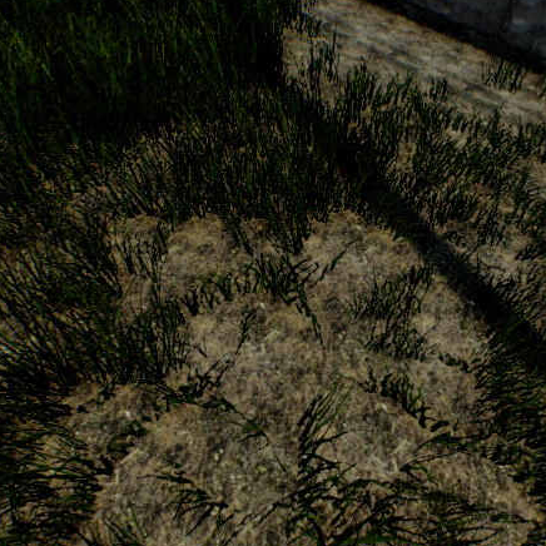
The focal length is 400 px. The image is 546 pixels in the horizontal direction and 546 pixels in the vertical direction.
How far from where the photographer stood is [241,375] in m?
2.32

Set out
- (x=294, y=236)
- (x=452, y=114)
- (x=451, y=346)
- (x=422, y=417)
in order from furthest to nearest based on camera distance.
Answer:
(x=452, y=114)
(x=294, y=236)
(x=451, y=346)
(x=422, y=417)

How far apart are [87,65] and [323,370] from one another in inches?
113

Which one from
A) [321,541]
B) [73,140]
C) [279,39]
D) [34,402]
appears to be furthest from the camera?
[279,39]

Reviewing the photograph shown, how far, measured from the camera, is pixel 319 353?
2.39 m

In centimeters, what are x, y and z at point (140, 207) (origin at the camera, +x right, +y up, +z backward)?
(-98, 48, -324)

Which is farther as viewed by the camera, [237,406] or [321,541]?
[237,406]

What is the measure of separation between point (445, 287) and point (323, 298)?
857mm

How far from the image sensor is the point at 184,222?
313 centimetres

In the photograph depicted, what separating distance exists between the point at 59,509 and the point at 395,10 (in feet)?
20.9

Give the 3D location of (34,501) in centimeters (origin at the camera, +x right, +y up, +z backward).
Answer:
(-106, -103, -182)

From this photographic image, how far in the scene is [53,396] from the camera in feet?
7.54

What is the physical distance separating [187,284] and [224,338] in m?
0.50

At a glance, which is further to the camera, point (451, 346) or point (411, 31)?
point (411, 31)

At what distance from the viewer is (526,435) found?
1.85m

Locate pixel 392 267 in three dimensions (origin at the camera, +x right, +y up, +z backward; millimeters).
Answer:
(859, 32, -2795)

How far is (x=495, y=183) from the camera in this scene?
3.18 meters

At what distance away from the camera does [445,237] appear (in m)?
2.93

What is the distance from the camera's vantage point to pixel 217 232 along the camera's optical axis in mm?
3056

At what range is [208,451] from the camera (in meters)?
2.06

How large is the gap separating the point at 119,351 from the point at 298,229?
1320mm

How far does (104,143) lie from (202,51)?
132cm

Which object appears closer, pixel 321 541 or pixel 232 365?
pixel 321 541
